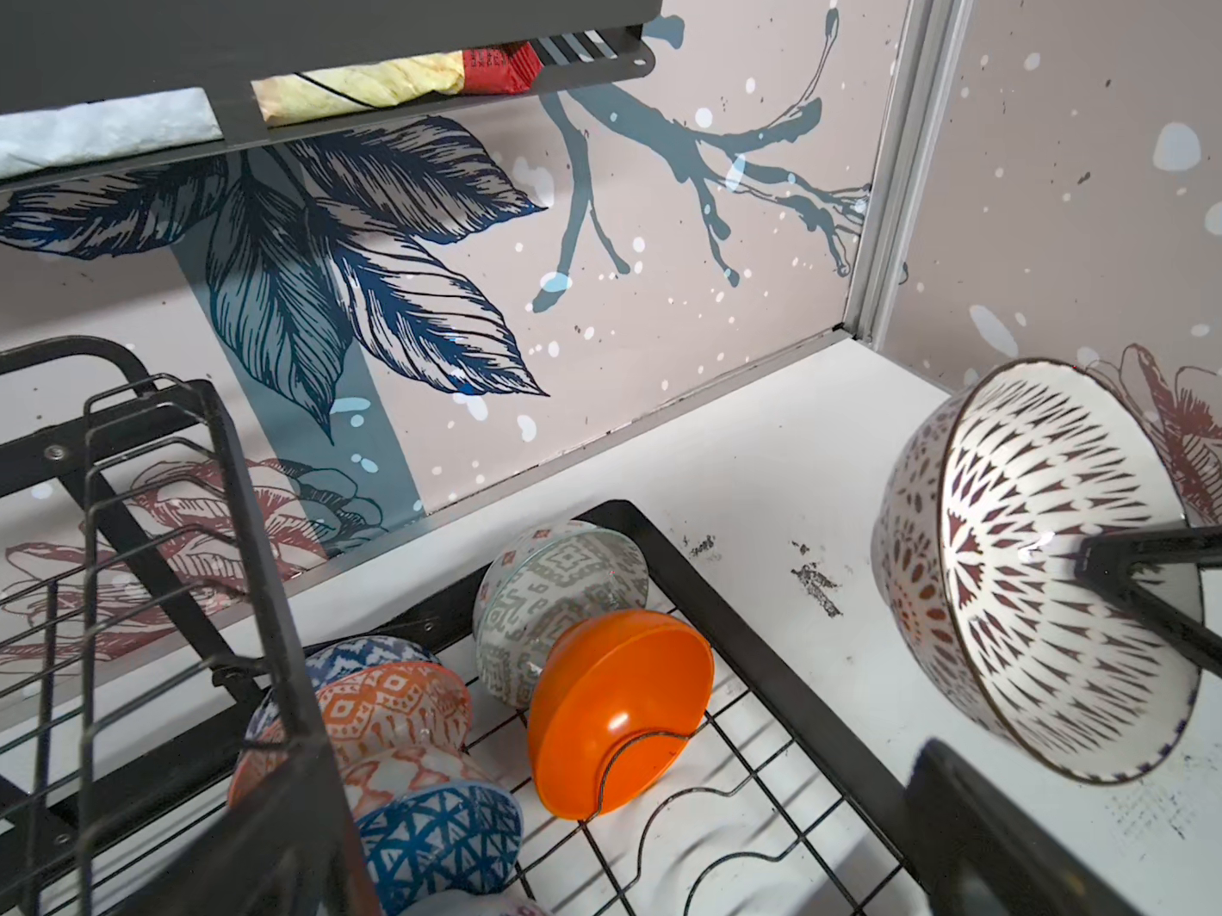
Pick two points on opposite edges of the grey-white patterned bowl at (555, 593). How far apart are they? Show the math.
Physical span ~ 11.1 cm
Edges: (476, 662), (625, 537)
Span in pixels = sqrt((625 - 476)**2 + (662 - 537)**2) = 194 px
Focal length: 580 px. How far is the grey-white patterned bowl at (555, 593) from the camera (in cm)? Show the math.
Depth = focal length * physical span / span in pixels = 580 * 11.1 / 194 = 33.2 cm
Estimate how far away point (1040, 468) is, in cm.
21.5
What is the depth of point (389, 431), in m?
0.491
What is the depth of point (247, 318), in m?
0.397
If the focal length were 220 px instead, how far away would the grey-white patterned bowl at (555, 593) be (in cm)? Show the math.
Depth = focal length * physical span / span in pixels = 220 * 11.1 / 194 = 12.6 cm
